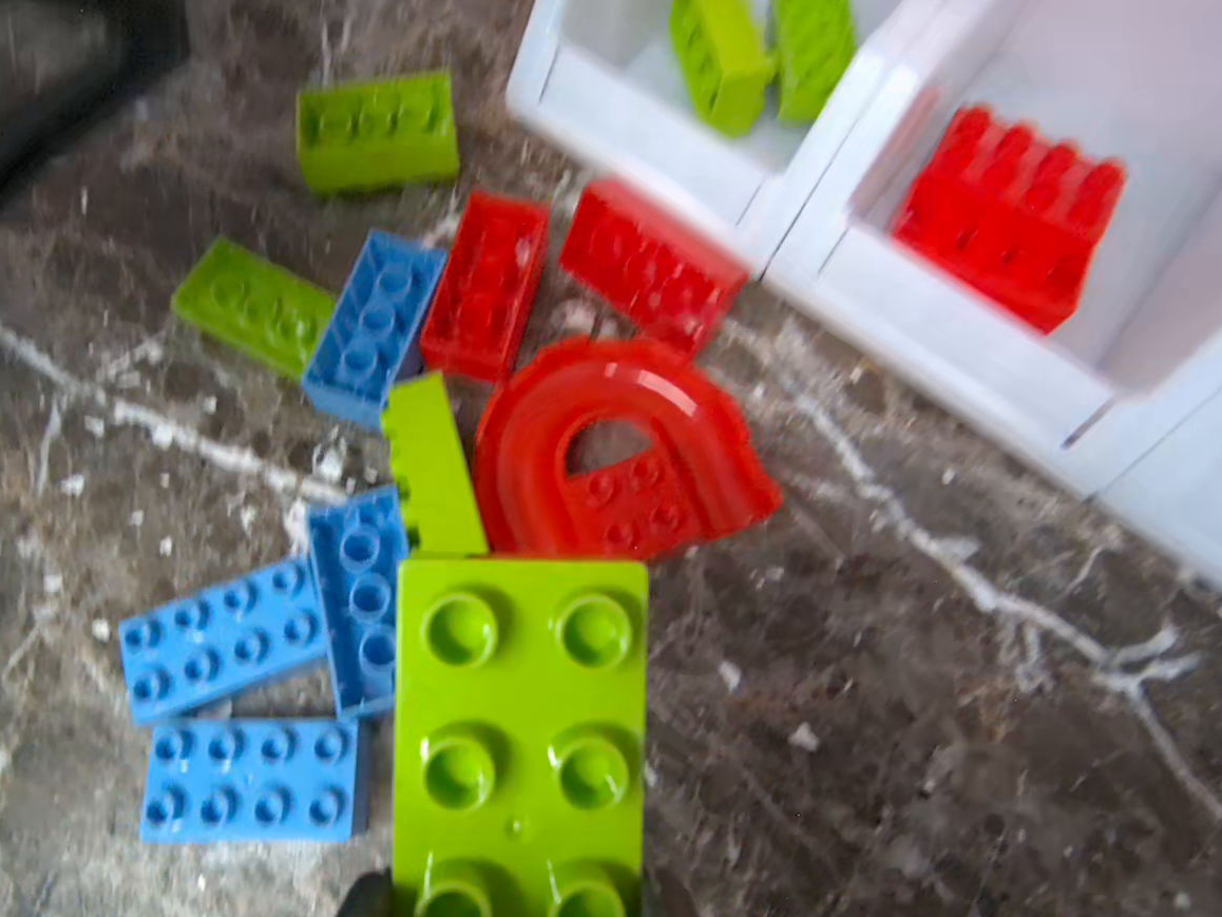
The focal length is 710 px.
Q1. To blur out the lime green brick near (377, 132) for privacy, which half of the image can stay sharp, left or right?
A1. Right

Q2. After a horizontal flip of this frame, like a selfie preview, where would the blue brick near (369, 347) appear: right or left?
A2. Right

